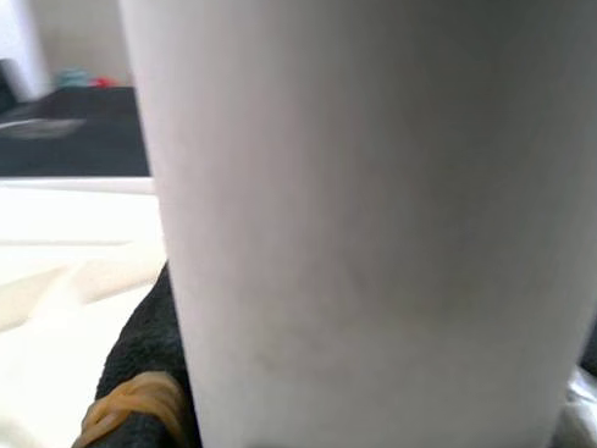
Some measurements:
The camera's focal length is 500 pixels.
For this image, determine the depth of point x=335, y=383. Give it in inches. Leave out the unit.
2.4
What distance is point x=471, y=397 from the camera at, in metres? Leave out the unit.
0.064
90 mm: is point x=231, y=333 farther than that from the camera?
no
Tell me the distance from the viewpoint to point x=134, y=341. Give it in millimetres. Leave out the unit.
68
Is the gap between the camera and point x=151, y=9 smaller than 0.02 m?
no
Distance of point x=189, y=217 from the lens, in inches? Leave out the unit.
2.4
